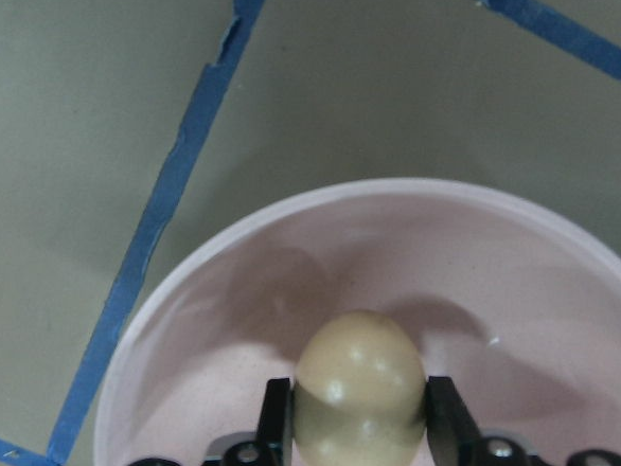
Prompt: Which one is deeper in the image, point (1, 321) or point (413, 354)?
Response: Point (1, 321)

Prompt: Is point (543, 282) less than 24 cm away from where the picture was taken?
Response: Yes

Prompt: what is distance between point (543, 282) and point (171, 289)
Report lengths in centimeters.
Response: 12.9 cm

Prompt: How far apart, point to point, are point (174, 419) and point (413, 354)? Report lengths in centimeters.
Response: 8.5 cm

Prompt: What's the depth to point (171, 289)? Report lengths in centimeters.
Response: 16.9 cm

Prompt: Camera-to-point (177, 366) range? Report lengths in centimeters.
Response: 17.0 cm

